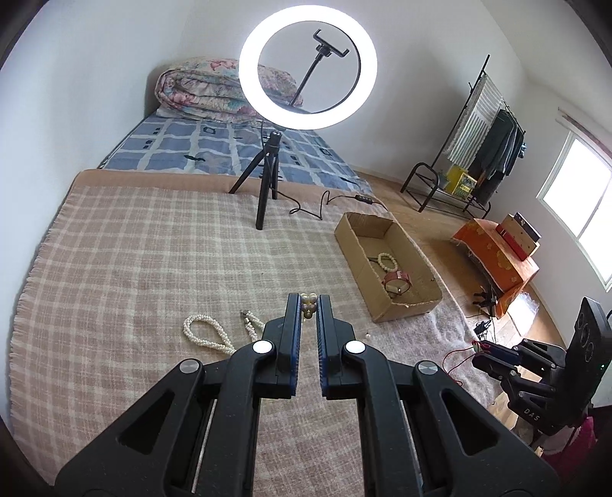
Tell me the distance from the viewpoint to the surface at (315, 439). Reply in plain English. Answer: It's 22.4 centimetres away.
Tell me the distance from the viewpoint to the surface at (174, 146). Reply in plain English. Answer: It's 68.2 centimetres away.
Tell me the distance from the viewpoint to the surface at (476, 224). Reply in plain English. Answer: It's 148.5 centimetres away.
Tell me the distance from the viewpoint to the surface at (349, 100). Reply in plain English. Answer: It's 40.3 centimetres away.
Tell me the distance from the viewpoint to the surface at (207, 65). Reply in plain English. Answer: It's 78.0 centimetres away.
